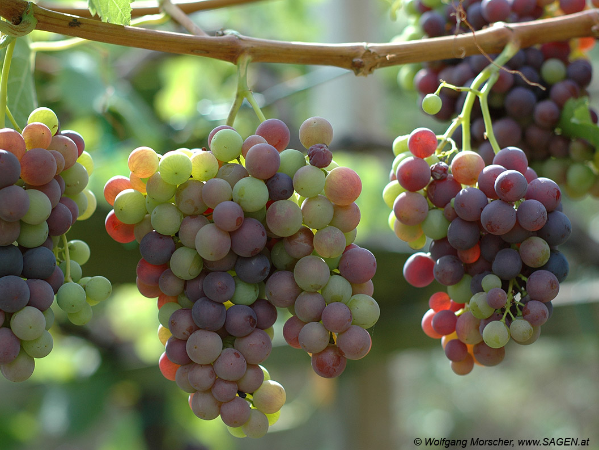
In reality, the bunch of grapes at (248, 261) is 12.3 centimeters wide.
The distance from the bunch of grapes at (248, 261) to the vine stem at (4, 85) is 15.9 centimeters.
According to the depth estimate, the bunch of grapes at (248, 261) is 46.3 centimeters from the camera.
